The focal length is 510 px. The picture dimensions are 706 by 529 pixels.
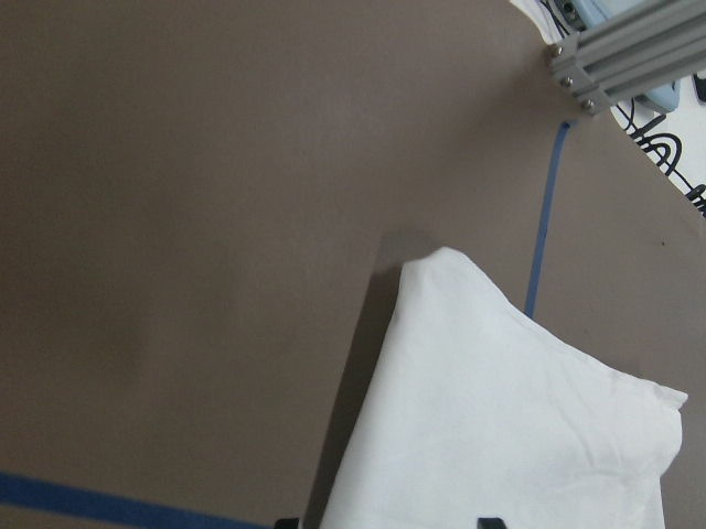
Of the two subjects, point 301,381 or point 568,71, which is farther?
point 568,71

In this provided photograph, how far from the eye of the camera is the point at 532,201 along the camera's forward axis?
38.2cm

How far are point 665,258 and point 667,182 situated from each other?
86 mm

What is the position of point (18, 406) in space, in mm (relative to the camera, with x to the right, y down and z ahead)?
(-119, 49, 181)

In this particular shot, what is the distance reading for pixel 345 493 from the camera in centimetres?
25.1

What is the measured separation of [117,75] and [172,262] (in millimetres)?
83

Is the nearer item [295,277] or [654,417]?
[295,277]

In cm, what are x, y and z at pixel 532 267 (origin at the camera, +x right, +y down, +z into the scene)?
(13.0, 0.0, 37.2)

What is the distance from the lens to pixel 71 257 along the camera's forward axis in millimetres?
197

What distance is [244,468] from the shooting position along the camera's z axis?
0.741 feet

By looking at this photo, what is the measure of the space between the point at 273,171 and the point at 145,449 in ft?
0.451

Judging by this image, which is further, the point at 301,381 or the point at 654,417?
the point at 654,417

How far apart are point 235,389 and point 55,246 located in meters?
0.094

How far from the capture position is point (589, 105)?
1.405 feet

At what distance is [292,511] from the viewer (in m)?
0.237

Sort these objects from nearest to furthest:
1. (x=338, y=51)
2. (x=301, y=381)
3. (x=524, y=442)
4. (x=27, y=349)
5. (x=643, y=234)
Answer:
(x=27, y=349)
(x=301, y=381)
(x=338, y=51)
(x=524, y=442)
(x=643, y=234)

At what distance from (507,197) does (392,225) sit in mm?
113

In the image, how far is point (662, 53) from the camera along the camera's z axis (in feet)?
1.204

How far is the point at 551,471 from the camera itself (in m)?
0.352

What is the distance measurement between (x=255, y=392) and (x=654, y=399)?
1.217 ft

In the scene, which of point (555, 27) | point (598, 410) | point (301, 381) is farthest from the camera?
point (555, 27)

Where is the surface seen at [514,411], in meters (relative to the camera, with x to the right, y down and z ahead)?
(0.106, 0.095, 0.338)

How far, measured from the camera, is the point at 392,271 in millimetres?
293
